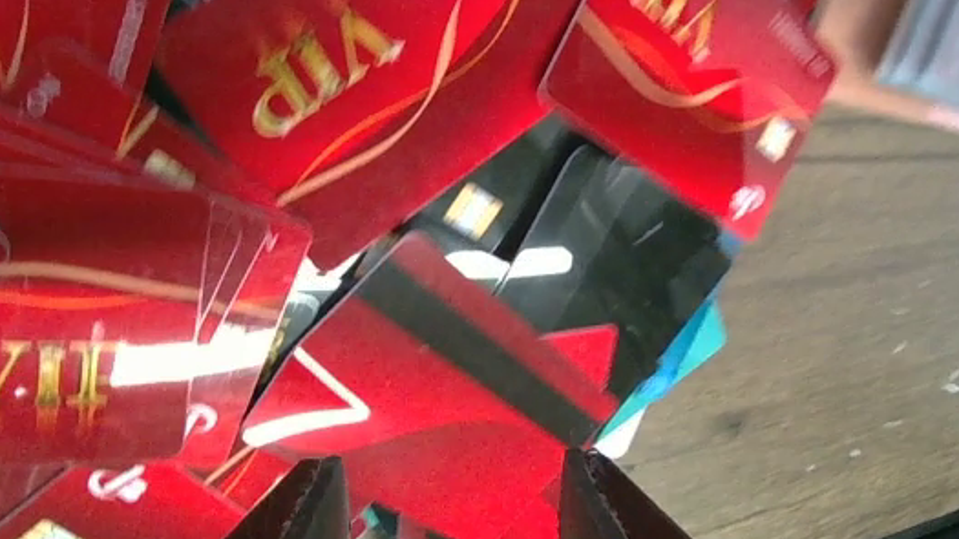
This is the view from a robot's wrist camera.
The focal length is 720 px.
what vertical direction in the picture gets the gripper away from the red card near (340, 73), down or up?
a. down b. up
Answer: a
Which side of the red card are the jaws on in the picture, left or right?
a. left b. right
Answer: b
